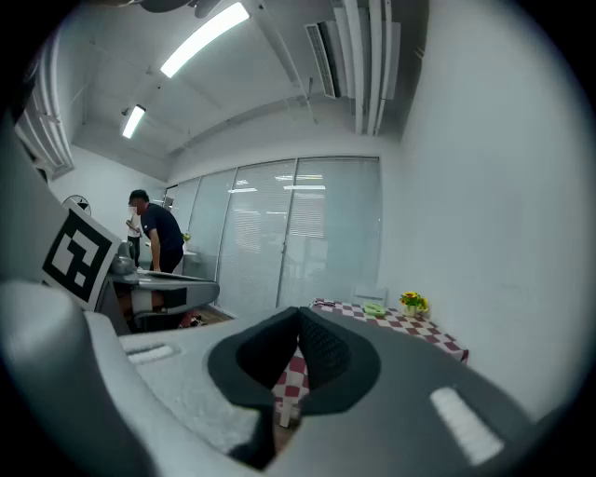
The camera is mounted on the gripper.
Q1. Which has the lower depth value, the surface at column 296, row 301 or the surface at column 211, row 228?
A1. surface at column 296, row 301

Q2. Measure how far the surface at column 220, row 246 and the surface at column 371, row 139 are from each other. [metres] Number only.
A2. 2.68

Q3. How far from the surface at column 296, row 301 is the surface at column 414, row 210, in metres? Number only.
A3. 1.57

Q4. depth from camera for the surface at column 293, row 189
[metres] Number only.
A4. 1.78

